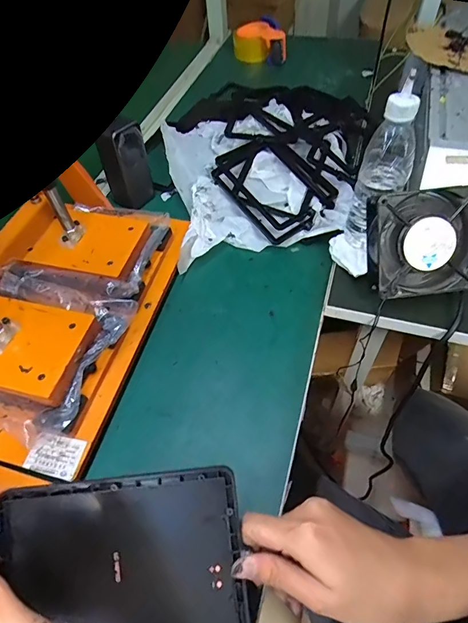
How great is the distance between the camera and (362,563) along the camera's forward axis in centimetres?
23.9

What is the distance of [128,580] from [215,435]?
0.168m

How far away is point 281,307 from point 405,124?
0.815ft

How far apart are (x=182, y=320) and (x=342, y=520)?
305 millimetres

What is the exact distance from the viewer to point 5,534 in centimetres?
26.1

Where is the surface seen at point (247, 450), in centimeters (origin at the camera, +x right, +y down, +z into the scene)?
(1.4, 14.5, 40.2)

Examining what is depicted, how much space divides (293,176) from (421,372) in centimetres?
79.0

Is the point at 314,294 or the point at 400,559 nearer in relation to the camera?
the point at 400,559

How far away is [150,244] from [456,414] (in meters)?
0.553

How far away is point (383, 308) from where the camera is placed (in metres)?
0.467

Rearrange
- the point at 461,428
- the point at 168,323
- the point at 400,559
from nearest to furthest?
1. the point at 400,559
2. the point at 168,323
3. the point at 461,428

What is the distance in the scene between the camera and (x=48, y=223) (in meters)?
0.515

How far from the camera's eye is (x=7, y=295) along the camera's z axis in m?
0.462

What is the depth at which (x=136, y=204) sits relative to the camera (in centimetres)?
61.8

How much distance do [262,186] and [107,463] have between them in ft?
1.480

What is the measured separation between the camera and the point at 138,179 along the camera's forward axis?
0.604m

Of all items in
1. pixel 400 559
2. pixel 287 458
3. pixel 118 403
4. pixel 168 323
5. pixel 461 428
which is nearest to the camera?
pixel 400 559

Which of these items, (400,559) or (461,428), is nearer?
(400,559)

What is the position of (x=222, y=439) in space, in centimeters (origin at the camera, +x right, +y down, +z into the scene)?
(-1.2, 13.6, 41.0)

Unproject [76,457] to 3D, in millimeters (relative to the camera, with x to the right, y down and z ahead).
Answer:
(-157, 146, 386)

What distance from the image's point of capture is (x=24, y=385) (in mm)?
385

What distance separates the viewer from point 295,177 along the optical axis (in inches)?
23.90

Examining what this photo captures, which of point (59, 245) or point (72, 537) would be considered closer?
point (72, 537)
